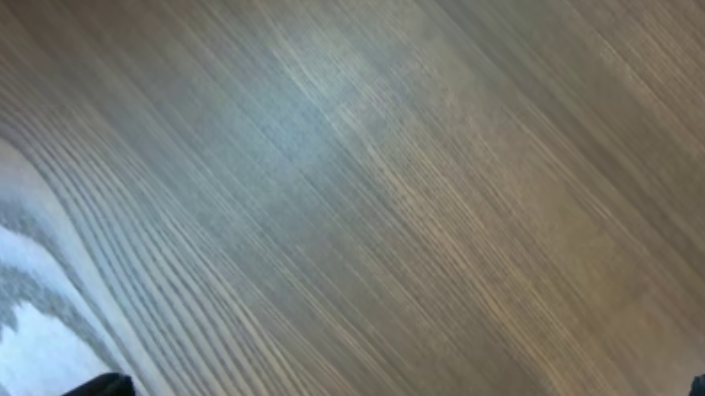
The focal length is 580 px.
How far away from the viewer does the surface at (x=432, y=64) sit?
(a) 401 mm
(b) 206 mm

(a)

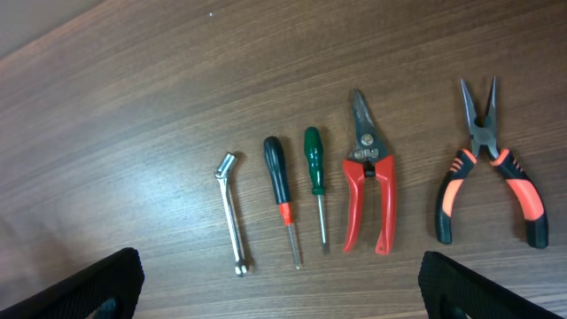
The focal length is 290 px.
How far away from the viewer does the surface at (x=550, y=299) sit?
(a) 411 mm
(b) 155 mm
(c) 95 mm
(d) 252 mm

(d)

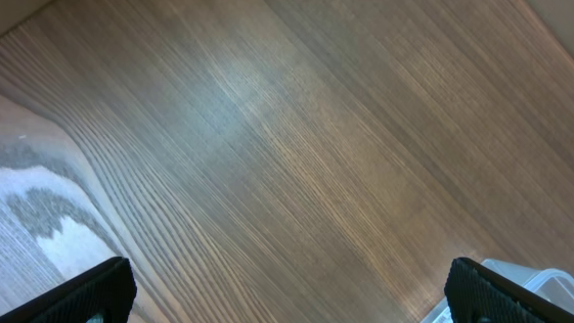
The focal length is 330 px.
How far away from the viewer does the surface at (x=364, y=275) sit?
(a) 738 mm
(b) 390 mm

(b)

